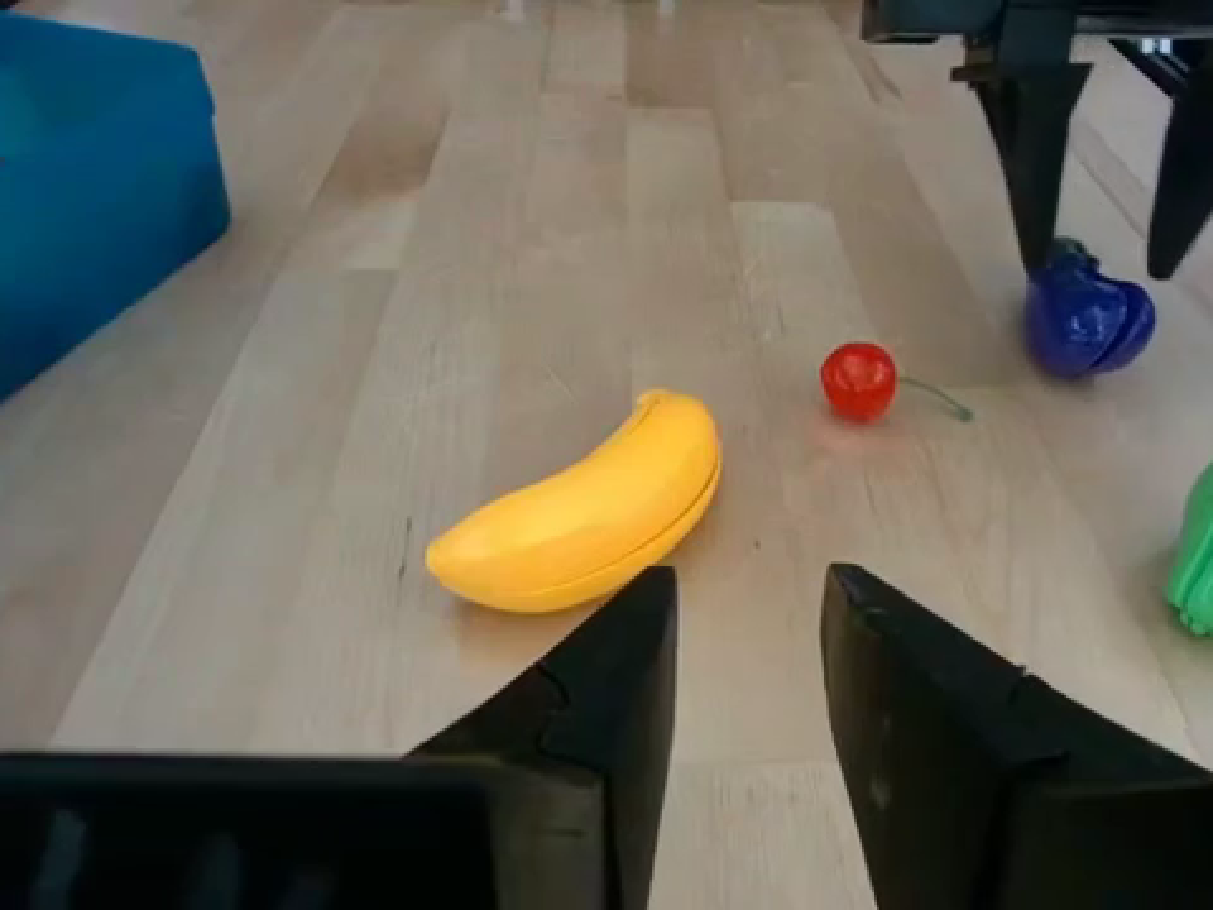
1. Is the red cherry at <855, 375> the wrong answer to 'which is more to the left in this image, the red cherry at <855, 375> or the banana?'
yes
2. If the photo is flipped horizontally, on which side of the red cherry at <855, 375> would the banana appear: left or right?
right
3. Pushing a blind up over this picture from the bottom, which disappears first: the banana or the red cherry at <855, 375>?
the banana
